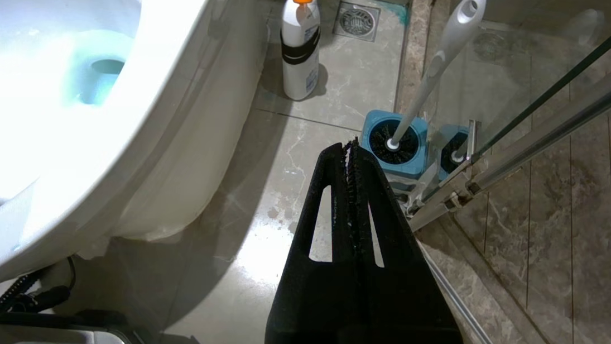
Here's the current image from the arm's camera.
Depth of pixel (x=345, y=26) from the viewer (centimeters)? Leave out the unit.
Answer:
84.8
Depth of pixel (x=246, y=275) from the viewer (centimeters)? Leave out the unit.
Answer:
65.6
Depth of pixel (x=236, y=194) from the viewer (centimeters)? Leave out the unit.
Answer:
70.8
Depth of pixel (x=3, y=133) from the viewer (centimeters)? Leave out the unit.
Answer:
46.0
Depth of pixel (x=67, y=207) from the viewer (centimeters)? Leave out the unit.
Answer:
28.7
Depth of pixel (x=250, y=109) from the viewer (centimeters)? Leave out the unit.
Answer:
76.8
